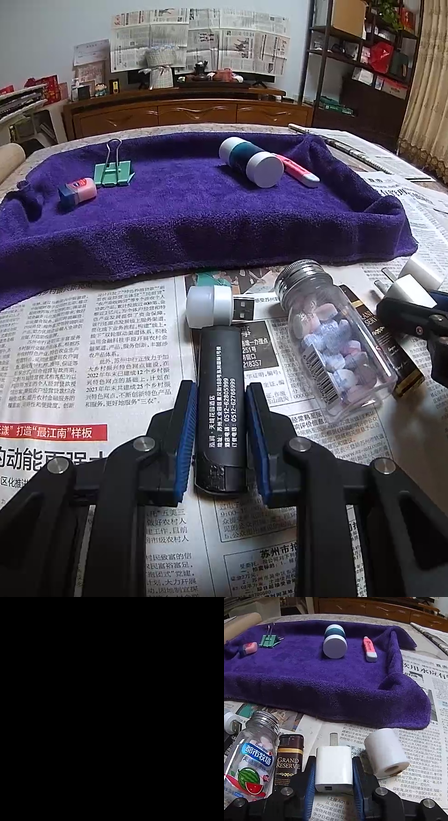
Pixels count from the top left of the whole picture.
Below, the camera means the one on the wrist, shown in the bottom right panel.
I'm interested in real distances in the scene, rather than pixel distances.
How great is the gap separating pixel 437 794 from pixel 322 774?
0.339ft

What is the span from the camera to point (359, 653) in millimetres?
248

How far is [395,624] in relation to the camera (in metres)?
0.415

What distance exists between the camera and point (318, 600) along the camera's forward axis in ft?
5.670

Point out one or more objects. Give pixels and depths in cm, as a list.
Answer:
- white charger (334, 769): 9.7 cm

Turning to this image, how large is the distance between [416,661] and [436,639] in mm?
179

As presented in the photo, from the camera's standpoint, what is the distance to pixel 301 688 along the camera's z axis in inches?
5.75

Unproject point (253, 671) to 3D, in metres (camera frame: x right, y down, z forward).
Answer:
(-0.132, -0.063, 0.226)

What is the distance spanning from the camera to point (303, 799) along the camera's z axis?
69 millimetres

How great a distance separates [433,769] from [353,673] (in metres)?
0.151

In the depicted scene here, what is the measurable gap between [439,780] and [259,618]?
2.246 ft

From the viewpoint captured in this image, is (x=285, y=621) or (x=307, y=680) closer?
(x=307, y=680)

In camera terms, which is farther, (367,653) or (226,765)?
(367,653)

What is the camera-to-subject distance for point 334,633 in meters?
0.230

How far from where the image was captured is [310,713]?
161 mm

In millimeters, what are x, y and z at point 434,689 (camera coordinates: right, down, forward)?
(141, -31, 197)

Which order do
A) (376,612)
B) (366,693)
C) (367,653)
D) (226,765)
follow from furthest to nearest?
(376,612), (367,653), (366,693), (226,765)

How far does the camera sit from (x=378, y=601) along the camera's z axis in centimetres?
157.4
